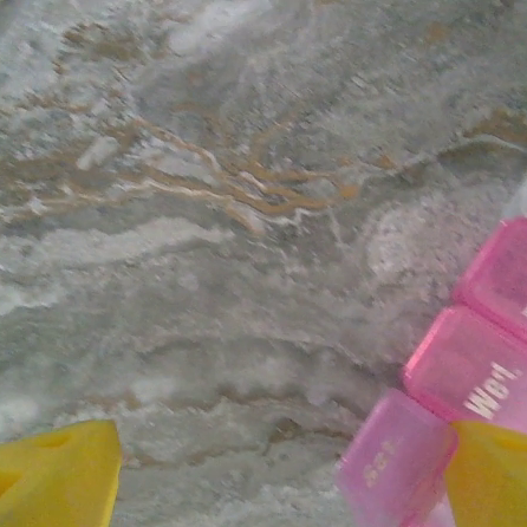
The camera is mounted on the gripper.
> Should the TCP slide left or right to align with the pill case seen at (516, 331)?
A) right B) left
A) right
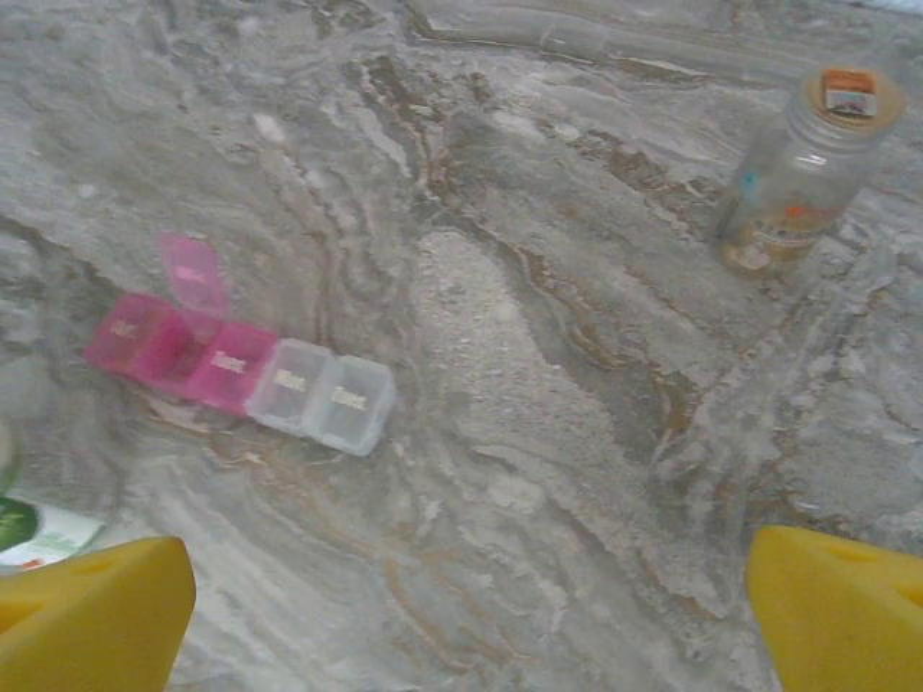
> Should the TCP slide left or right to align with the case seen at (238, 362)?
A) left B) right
A) left
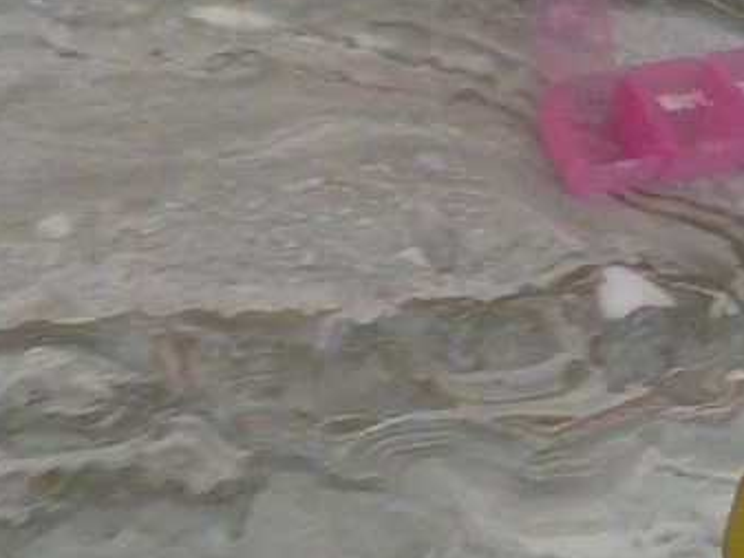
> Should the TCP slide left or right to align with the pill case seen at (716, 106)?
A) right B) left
A) right
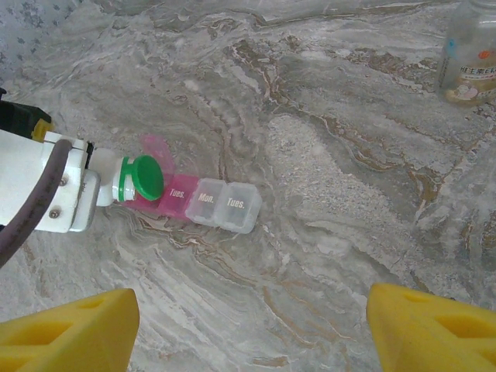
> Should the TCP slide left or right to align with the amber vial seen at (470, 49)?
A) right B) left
A) right
